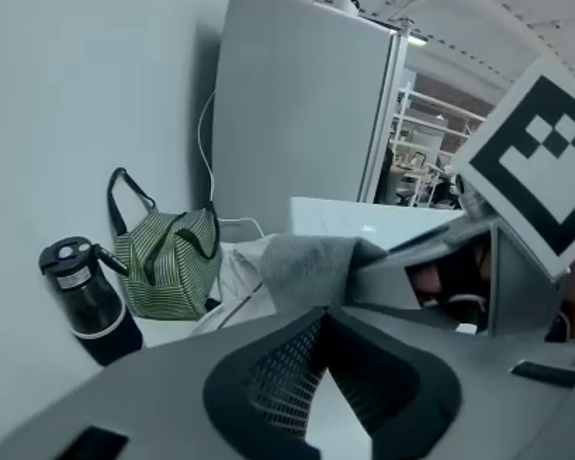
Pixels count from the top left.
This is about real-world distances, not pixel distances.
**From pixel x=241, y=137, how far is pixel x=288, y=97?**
roughly 19.3 cm

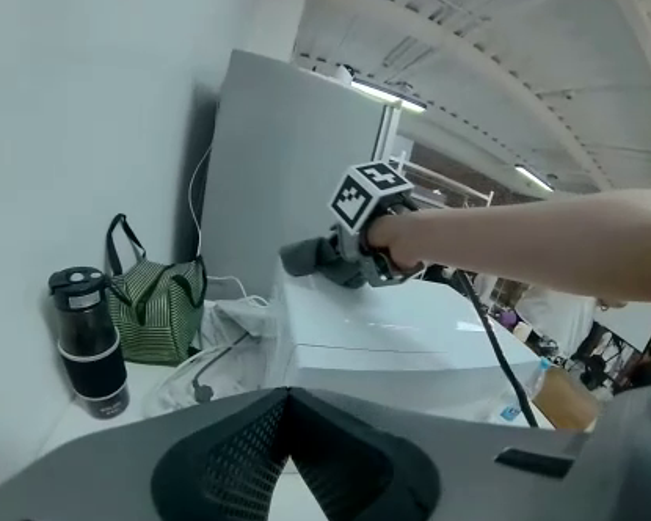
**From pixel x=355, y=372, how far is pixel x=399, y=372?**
roughly 4.9 cm

